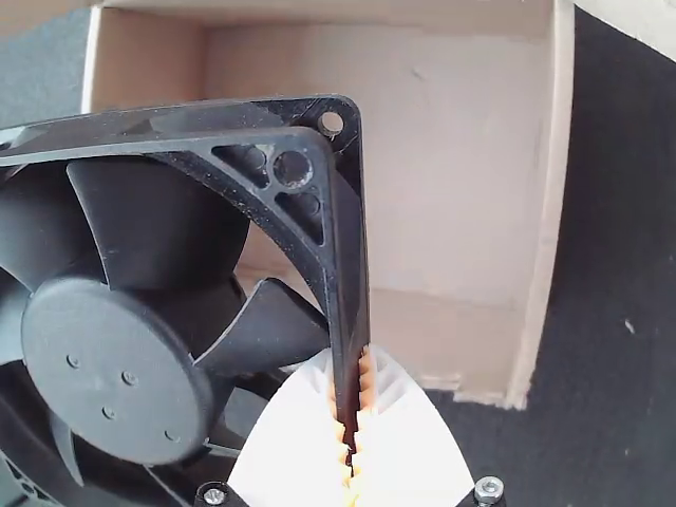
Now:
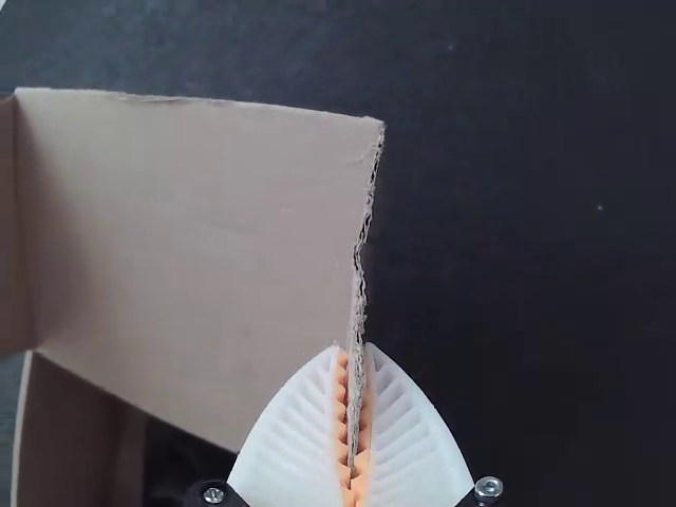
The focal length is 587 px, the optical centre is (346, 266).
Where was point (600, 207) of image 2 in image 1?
out of view
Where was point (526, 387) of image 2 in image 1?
out of view
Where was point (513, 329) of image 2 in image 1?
out of view
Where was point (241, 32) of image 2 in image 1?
out of view
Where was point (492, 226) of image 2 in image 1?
out of view
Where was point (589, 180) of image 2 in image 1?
out of view
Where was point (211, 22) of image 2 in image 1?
out of view
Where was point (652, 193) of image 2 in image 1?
out of view
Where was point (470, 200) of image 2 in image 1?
out of view
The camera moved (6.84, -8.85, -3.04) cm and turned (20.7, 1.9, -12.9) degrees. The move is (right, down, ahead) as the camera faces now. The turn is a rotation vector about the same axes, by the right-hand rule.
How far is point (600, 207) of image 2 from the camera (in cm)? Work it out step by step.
Match in image 1: out of view, so can't triangulate
Estimated depth ≈ 27.0 cm
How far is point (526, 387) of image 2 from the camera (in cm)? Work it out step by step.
Match in image 1: out of view, so can't triangulate
Estimated depth ≈ 26.5 cm
